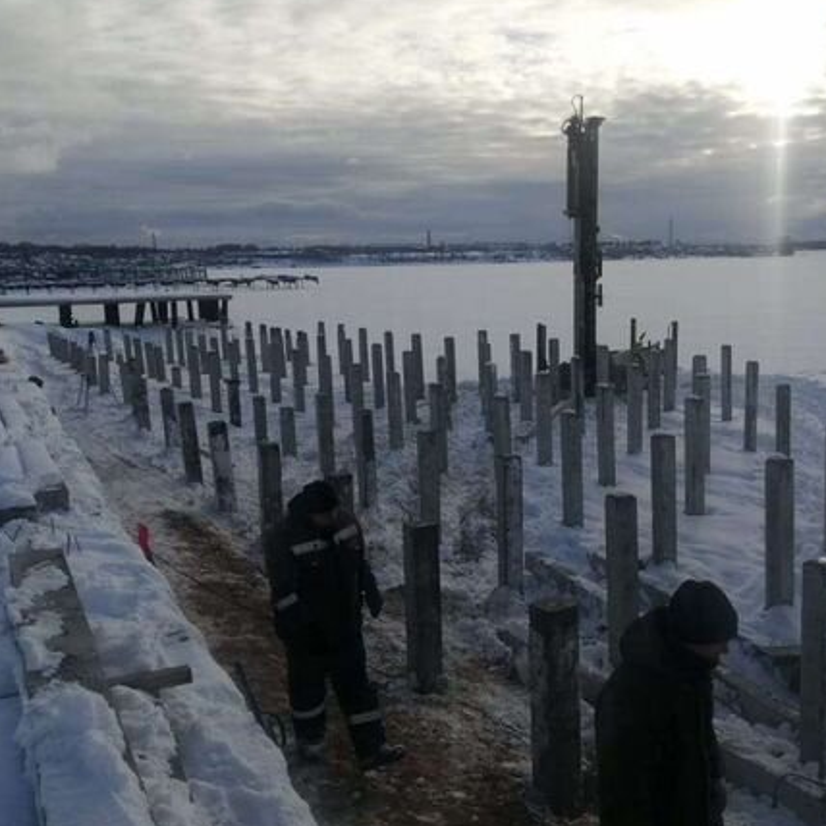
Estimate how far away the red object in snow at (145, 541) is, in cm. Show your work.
Edges: (142, 523), (148, 561)
Real size ≈ 31.1 cm
Size in the image = sqrt((148 - 142)^2 + (561 - 523)^2) = 38 px
Focal length ≈ 1010 px
Depth = focal length * real size / size in the image = 1010 * 31.1 / 38 = 826.6 cm
